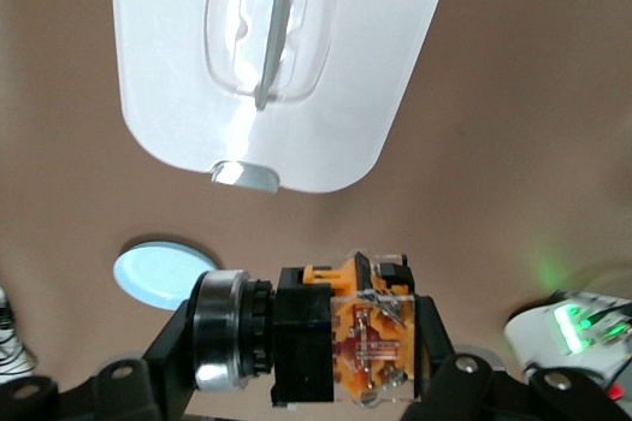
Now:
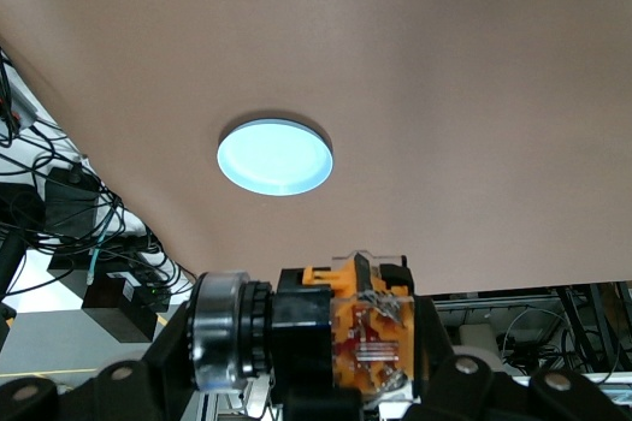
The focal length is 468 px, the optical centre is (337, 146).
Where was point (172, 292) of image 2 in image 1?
[0, 372]
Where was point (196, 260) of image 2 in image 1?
[46, 344]
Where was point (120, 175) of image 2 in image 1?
[6, 250]
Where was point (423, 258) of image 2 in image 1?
hidden
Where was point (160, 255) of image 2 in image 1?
[8, 332]
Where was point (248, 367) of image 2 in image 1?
moved
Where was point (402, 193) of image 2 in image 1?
hidden
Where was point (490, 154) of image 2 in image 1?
hidden
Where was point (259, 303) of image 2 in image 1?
on the gripper
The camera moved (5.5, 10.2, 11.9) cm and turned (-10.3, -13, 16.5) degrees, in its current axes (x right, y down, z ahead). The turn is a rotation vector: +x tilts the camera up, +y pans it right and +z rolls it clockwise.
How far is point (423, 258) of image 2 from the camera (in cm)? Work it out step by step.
In image 1: hidden, so can't triangulate
Depth ≈ 105.3 cm
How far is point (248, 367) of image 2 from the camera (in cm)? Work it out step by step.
In image 1: it moved, so can't triangulate
Depth ≈ 13.1 cm
